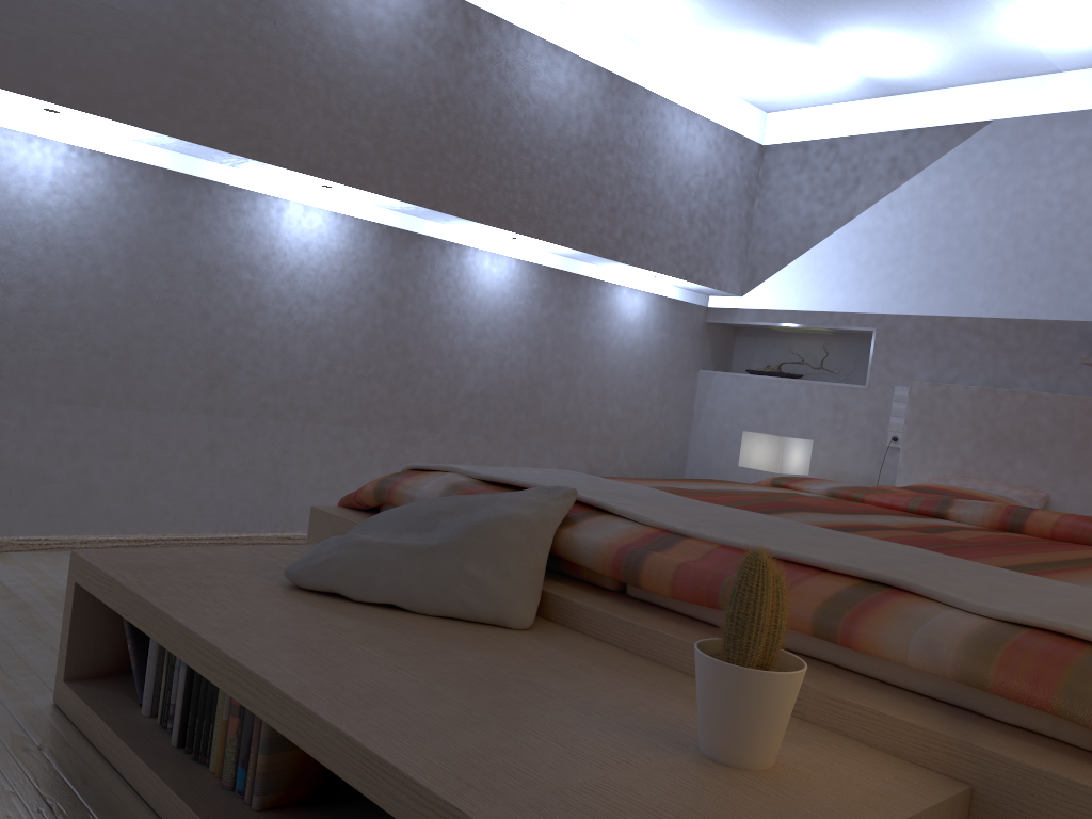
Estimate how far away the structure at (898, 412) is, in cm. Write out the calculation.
Opposite edges: (902, 385), (894, 446)
Physical size ≈ 29.0 cm
Size in the image = √((902 − 894)² + (446 − 385)²) = 62 px
Focal length ≈ 950 px
Distance from the camera = focal length × physical size ÷ size in the image = 950 × 29.0 ÷ 62 = 444.4 cm
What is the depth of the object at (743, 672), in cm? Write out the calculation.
Opposite edges: (753, 547), (763, 769)
Physical size ≈ 28.7 cm
Size in the image = √((763 − 753)² + (769 − 547)²) = 222 px
Distance from the camera = focal length × physical size ÷ size in the image = 950 × 28.7 ÷ 222 = 122.8 cm
